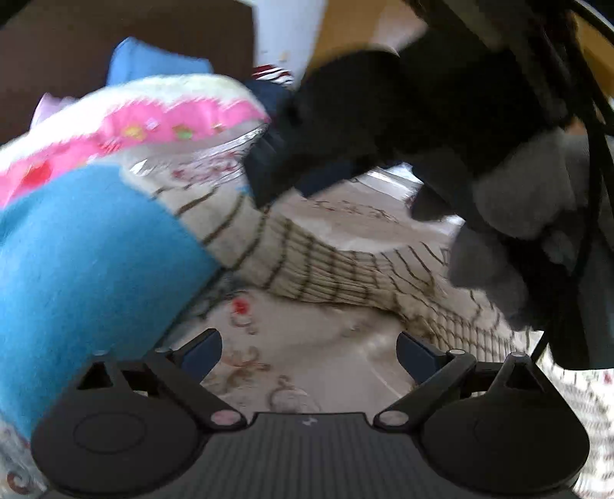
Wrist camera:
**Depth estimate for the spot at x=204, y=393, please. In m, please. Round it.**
About 0.07 m from the camera.

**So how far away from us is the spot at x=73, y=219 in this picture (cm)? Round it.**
Somewhere near 17 cm.

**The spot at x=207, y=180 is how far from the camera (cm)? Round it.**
Roughly 45 cm.

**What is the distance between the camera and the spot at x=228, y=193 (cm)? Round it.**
That's 25 cm.

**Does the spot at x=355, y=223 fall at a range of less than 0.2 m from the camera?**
No.

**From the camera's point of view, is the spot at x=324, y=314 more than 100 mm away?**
Yes.

